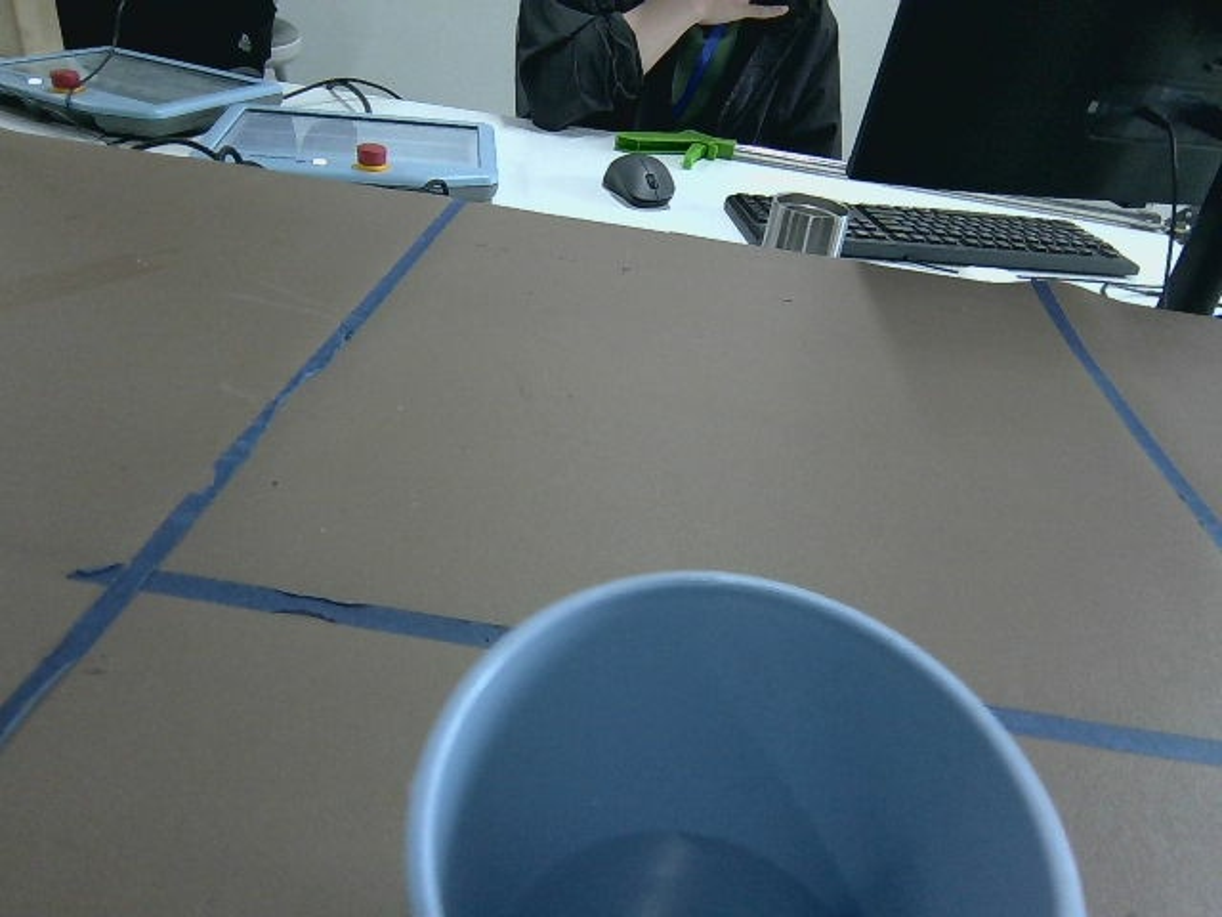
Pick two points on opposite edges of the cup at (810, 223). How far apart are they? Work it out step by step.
Real size ≈ 5.4 cm
Edge pixels: (769, 218), (845, 229)
Size in pixels = √((845 − 769)² + (229 − 218)²) = 77 px
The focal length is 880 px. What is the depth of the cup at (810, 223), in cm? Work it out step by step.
Depth = focal length × real size / size in pixels = 880 × 5.4 / 77 = 61.7 cm
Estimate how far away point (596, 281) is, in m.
0.524
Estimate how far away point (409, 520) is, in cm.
31.8
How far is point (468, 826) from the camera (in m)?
0.164
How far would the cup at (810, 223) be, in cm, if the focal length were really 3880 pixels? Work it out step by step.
Depth = focal length × real size / size in pixels = 3880 × 5.4 / 77 = 272.1 cm
